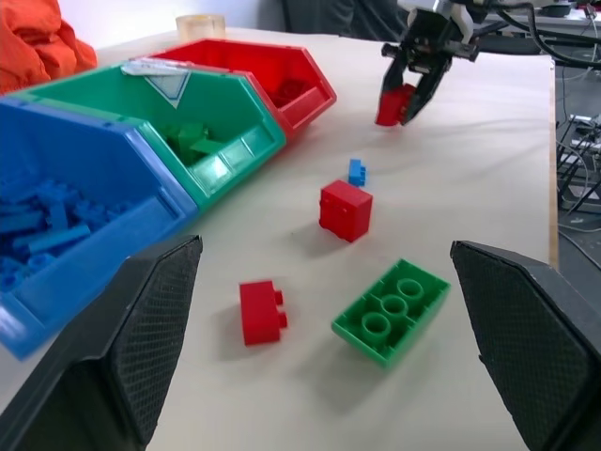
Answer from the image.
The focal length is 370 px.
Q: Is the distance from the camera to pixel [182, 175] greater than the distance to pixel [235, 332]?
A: Yes.
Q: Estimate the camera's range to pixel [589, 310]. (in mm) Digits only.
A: 64
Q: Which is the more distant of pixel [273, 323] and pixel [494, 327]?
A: pixel [273, 323]
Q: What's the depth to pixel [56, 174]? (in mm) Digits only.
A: 284
